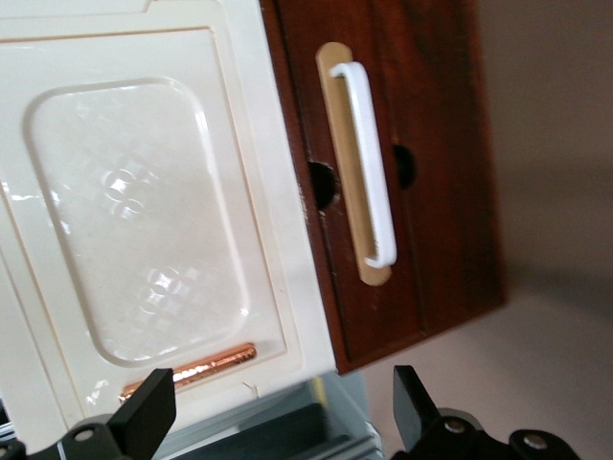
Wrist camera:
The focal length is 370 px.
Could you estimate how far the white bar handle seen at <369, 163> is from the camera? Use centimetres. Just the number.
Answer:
28.6
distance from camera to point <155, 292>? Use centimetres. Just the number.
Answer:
27.9
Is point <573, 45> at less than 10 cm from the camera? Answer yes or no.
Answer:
No
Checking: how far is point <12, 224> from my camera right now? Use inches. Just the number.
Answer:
9.5
